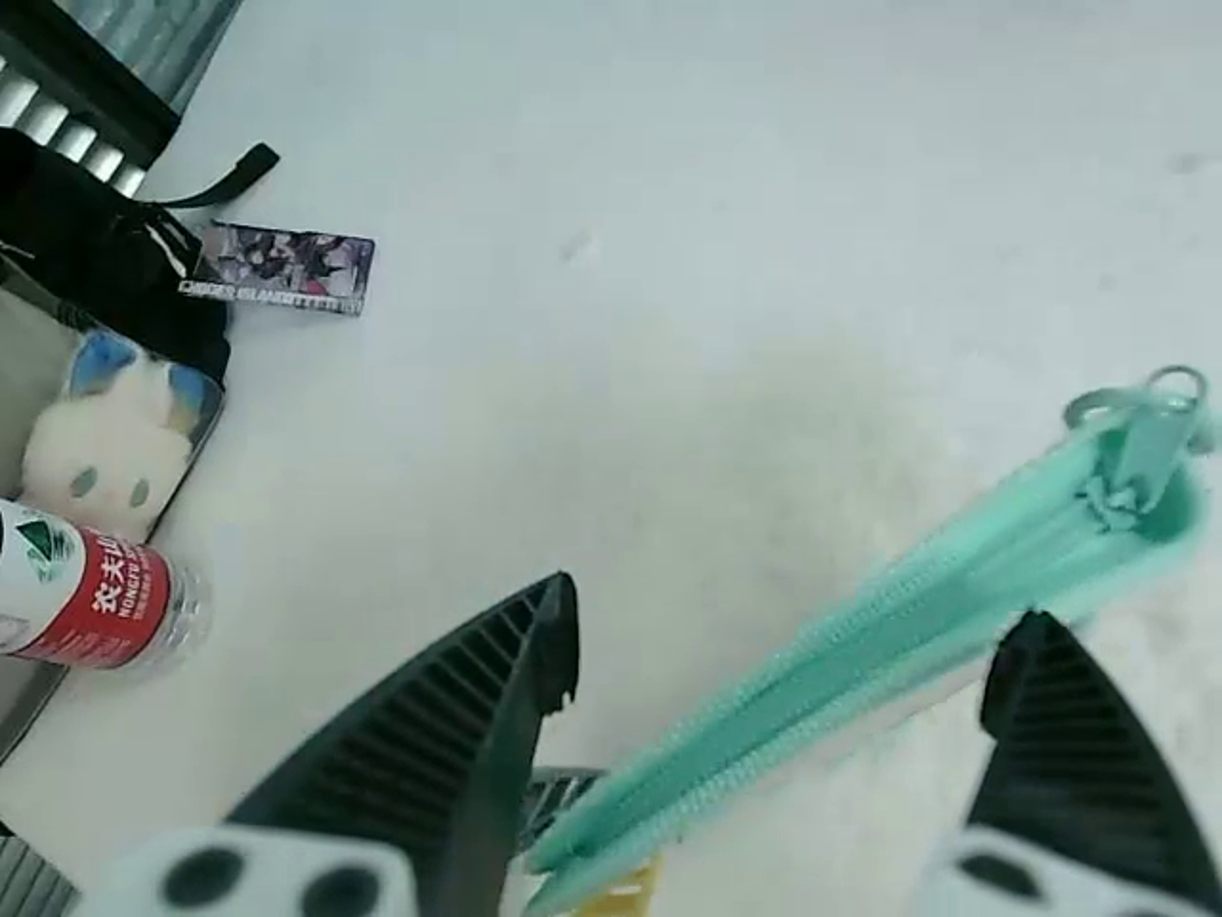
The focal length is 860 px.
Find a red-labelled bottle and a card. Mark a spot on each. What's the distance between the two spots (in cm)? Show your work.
Red-labelled bottle: at (86, 585), depth ≈ 39.8 cm
Card: at (277, 266), depth ≈ 50.2 cm
Difference in the image plane ≈ 17.6 cm
Depth difference = 50.2 - 39.8 = 10.4 cm
Total distance = √(difference in the image plane² + depth difference²) = √(17.6² + 10.4²) = 20.4 cm
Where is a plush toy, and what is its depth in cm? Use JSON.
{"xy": [105, 434], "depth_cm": 44.8}
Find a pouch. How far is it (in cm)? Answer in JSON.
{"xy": [898, 623], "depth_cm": 15.7}
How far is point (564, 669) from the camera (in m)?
0.129
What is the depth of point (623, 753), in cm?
36.0
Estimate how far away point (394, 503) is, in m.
0.445
